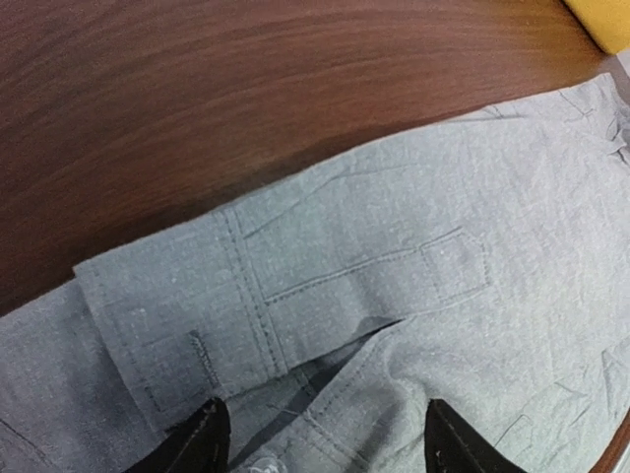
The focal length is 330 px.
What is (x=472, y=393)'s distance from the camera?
0.395ft

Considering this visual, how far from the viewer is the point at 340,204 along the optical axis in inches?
4.80

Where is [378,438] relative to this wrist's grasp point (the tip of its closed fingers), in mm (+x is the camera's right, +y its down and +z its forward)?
(19, 16, 13)

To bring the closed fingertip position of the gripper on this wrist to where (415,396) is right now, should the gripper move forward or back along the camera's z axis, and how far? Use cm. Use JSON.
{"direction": "forward", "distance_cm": 1.9}

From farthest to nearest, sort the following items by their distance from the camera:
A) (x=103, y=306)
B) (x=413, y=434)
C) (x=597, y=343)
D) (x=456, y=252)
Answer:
(x=597, y=343) → (x=456, y=252) → (x=413, y=434) → (x=103, y=306)

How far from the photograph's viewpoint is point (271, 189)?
11.3 centimetres

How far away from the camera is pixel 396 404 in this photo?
0.109 m

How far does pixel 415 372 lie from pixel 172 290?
0.089m

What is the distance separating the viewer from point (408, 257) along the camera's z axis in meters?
0.126

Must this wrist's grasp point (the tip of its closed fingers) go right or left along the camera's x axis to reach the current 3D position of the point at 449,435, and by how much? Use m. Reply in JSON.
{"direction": "right", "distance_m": 0.031}

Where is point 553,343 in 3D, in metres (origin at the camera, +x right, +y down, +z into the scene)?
(0.119, 0.050, 0.138)

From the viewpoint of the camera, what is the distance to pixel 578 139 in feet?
0.616

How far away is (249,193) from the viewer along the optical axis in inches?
4.39

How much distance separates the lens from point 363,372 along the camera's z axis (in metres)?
0.111

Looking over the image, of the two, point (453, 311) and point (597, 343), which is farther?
point (597, 343)

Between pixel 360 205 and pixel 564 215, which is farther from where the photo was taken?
pixel 564 215

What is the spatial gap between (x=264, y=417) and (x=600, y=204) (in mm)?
242

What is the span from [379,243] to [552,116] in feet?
0.599

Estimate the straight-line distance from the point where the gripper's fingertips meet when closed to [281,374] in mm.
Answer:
22

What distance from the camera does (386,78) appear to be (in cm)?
15.5

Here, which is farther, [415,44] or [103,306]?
[415,44]

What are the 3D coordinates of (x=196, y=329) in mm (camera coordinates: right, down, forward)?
(-39, 26, 95)

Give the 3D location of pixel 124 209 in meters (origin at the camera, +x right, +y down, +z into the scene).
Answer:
(-0.074, -0.014, 0.107)

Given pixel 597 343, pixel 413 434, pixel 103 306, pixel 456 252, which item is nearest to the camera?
pixel 103 306

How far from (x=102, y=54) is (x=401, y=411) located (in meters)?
0.199

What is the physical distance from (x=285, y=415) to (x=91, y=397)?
69mm

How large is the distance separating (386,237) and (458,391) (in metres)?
0.070
